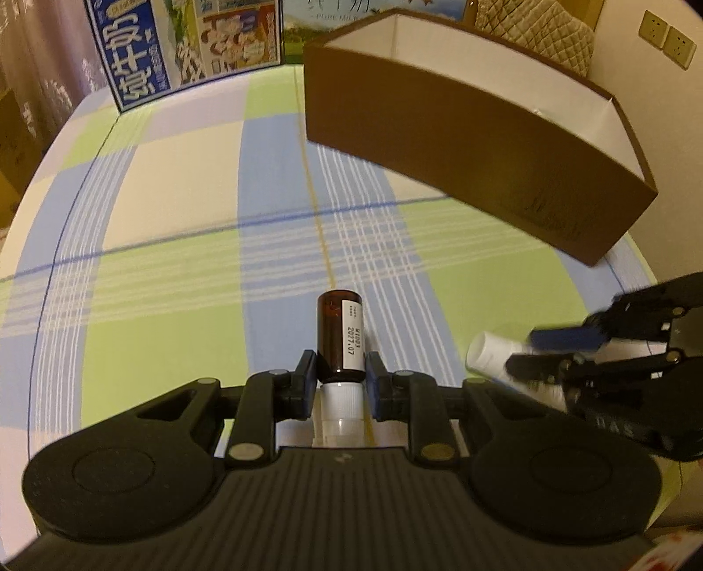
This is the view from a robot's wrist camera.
Operator: Find the distance between the point at column 466, row 308 and the camera. Reply in plain English.
Robot: 9.5 in from the camera.
Operator: Give the depth of the point at column 427, row 28 relative to the camera. Reply in plain English.
Robot: Its depth is about 14.1 in.
Operator: What's the as-the-crow-flies distance from the point at column 505, row 229 to the point at column 466, row 308? Reply in plain English.
Robot: I'd say 4.1 in.
Operator: depth of the point at column 378, row 14
Reply in plain English.
Robot: Roughly 12.6 in from the viewpoint.
Operator: How far away does the point at column 505, row 229 sit from the point where this was shot? Reply in plain English.
Robot: 11.3 in from the camera.
Operator: What's the range from the camera to the point at column 293, row 379? Reply in plain English.
Robot: The point at column 293, row 379 sits about 4.4 in away.
